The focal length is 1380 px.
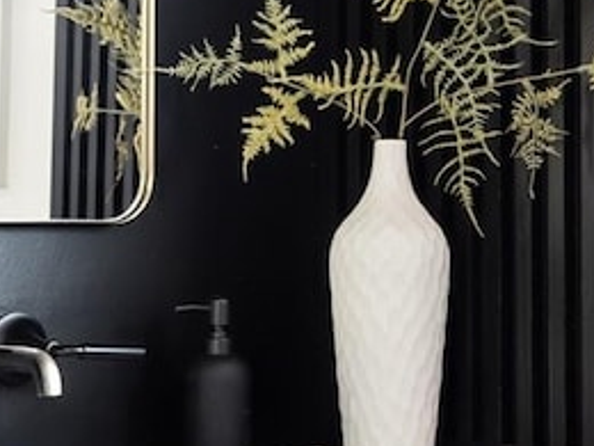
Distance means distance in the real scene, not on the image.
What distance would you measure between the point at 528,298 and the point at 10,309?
0.56 m

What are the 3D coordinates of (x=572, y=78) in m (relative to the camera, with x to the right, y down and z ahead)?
(0.30, -0.15, 1.49)

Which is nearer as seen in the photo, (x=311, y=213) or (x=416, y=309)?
(x=416, y=309)

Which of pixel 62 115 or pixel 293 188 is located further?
pixel 293 188

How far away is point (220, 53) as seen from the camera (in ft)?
5.26

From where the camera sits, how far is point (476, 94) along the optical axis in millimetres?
1497

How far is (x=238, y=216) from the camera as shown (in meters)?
1.62

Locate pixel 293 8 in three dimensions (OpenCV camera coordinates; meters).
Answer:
(0.00, -0.26, 1.70)

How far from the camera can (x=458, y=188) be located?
156cm

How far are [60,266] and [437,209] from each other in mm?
451

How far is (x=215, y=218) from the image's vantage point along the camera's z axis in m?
1.59

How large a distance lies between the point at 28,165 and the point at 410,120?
473mm

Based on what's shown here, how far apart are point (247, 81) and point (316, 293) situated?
281 millimetres

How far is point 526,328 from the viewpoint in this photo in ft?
5.01

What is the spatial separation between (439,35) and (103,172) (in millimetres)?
438

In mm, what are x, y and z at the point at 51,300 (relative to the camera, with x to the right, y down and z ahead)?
(-254, 80, 1424)

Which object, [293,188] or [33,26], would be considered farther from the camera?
[293,188]

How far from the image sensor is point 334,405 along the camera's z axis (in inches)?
67.3

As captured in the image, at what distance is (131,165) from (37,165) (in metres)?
0.13

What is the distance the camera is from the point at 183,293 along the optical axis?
5.12ft

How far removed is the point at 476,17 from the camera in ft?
5.00
